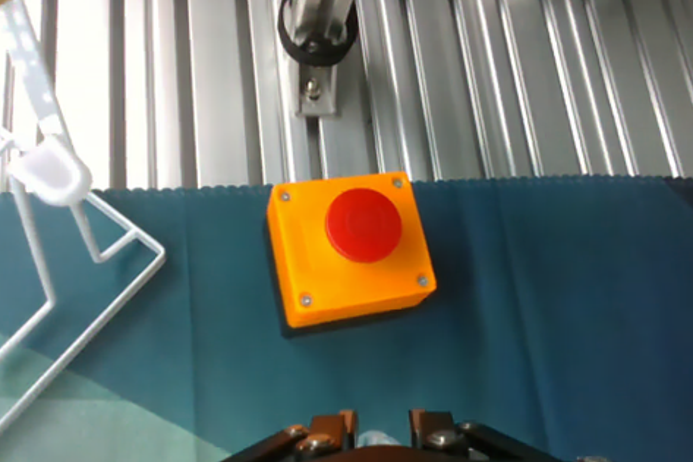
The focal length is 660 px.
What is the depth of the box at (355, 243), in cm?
35.2
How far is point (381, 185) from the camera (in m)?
0.362
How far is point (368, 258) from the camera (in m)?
0.327
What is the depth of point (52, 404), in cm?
34.3
